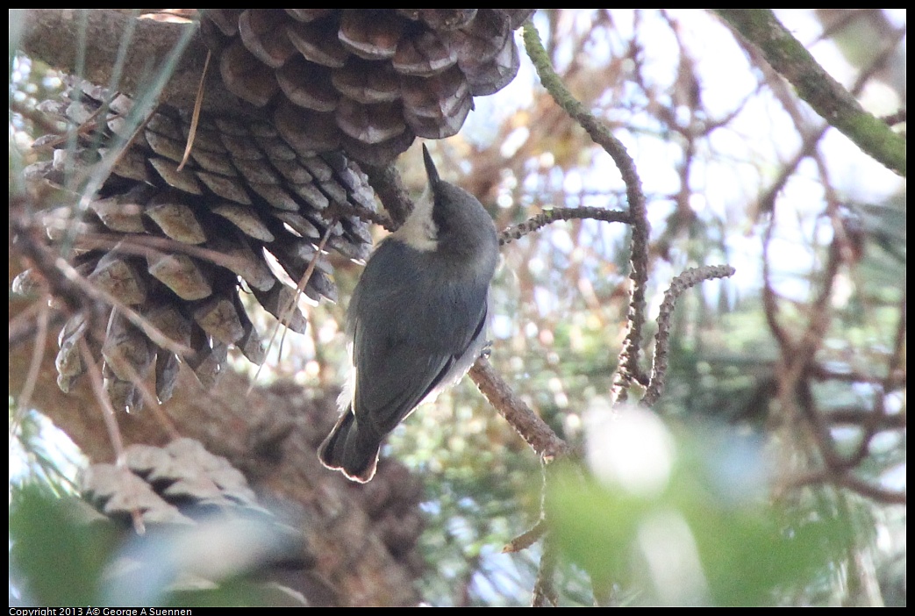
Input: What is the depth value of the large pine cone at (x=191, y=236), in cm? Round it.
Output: about 33 cm
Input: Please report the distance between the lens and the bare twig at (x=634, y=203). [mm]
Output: about 369 mm
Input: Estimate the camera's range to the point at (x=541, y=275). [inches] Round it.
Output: about 20 in
